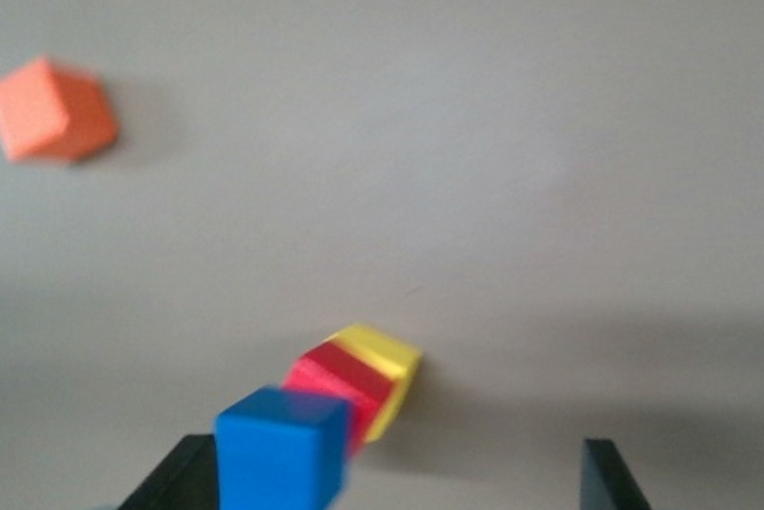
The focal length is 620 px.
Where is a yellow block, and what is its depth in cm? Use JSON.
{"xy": [385, 353], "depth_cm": 37.7}
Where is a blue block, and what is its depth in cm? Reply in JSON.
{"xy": [281, 441], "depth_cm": 25.7}
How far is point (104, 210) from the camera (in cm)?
44.7
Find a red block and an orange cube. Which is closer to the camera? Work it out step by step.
Red block: at (324, 371), depth ≈ 31.8 cm
Orange cube: at (50, 113), depth ≈ 39.1 cm
Depths: 31.8 < 39.1
Answer: red block
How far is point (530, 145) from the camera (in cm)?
39.2
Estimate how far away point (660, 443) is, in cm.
38.3
